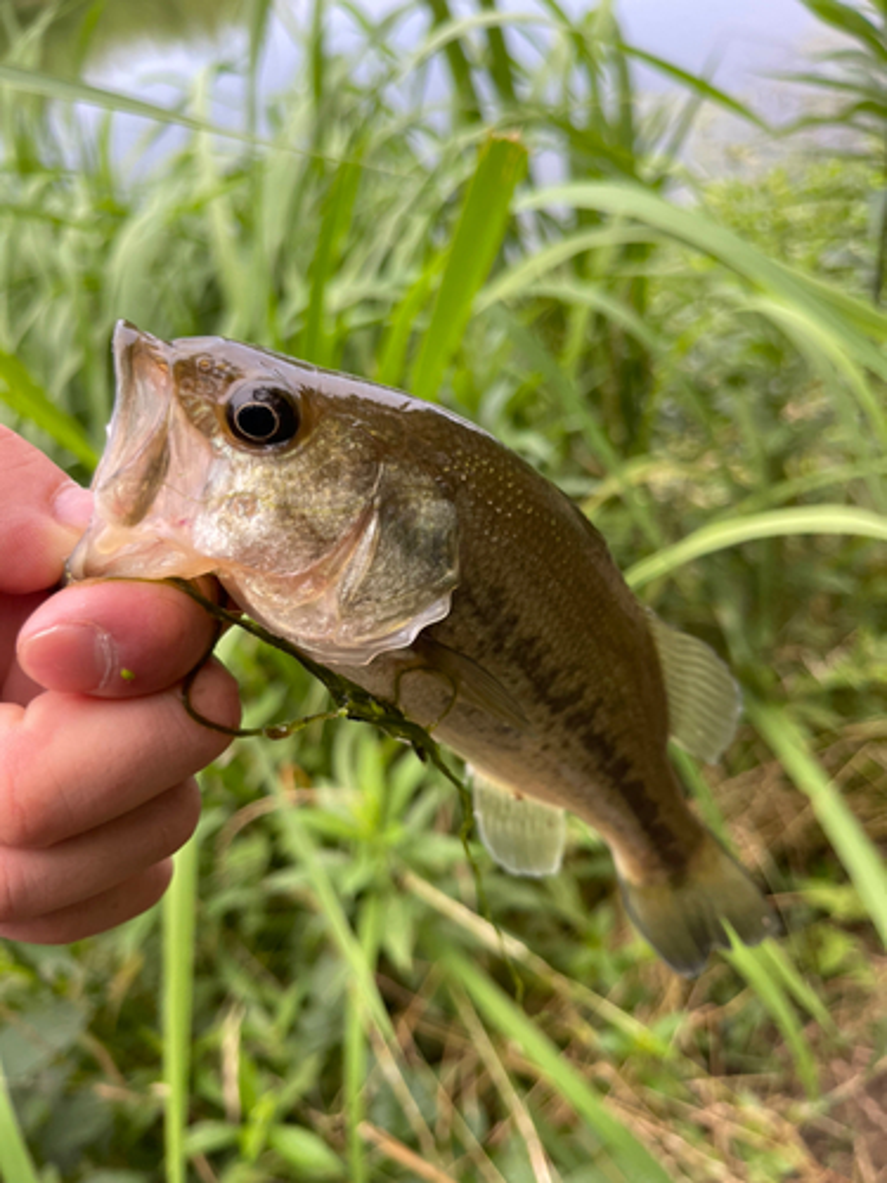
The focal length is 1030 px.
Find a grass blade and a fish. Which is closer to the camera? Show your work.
Grass blade: at (469, 256), depth ≈ 20.8 cm
Fish: at (431, 606), depth ≈ 14.6 cm
Depths: 14.6 < 20.8
Closer to the camera: fish
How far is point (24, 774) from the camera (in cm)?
14.2
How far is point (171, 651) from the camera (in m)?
0.142
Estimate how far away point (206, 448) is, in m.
0.139
